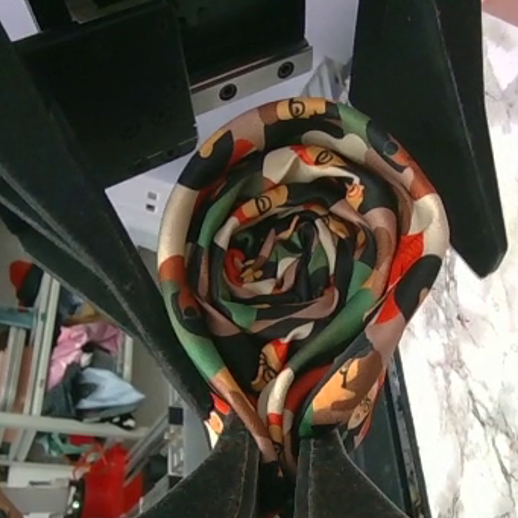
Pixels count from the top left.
what is distance of the cloth at pixel (306,233) to the camera
[A] 14.0 cm [B] 9.7 cm [C] 20.2 cm
Answer:
[A]
Before I do anything, I need to know how wide the cloth at pixel (306,233) is.
[A] 5.5 cm [B] 3.5 cm
Answer:
[A]
